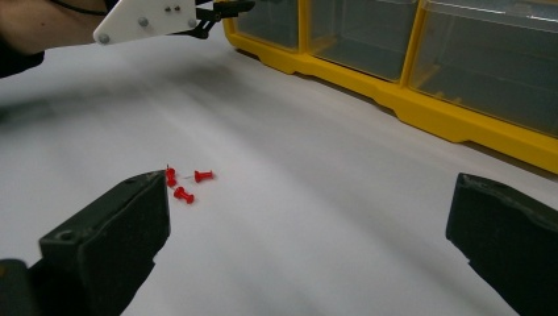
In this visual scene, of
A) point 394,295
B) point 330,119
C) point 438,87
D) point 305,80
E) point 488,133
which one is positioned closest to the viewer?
point 394,295

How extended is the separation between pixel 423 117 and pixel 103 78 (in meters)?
0.381

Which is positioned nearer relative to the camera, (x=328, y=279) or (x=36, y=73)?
(x=328, y=279)

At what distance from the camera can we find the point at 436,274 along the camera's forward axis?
0.154m

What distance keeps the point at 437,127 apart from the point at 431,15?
0.085 metres

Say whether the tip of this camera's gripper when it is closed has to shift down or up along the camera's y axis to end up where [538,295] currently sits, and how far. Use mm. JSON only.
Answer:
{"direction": "down", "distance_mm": 25}

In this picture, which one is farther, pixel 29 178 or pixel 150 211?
pixel 29 178

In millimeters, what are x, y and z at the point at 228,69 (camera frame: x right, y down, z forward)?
(-63, -112, 361)

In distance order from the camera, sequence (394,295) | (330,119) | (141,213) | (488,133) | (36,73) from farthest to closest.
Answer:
(36,73) → (330,119) → (488,133) → (394,295) → (141,213)

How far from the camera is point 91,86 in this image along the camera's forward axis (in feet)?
1.174

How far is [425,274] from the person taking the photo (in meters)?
0.154

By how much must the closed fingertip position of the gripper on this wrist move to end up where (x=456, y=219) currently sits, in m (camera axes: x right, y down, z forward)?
(0.045, 0.012, -0.027)

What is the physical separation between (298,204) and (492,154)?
6.09 inches

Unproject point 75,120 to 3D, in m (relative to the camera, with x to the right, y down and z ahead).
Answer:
(-0.216, -0.040, 0.302)

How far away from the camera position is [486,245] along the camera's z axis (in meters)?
0.077

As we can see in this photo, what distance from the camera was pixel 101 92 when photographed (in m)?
0.344

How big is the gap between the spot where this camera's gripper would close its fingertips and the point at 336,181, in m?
0.103

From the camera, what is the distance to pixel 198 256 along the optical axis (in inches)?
6.85

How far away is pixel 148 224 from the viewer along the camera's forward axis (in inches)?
3.04

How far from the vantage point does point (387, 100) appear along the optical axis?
0.837ft

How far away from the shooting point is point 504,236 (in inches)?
2.84

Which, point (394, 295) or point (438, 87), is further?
point (438, 87)

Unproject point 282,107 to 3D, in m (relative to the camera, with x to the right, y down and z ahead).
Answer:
(0.004, -0.051, 0.287)

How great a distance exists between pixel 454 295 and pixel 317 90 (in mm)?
220

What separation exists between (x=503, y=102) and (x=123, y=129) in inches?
12.76

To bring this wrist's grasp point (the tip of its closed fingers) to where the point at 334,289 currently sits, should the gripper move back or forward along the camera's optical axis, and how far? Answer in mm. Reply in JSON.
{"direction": "forward", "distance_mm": 41}

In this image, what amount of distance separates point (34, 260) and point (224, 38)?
0.367 m
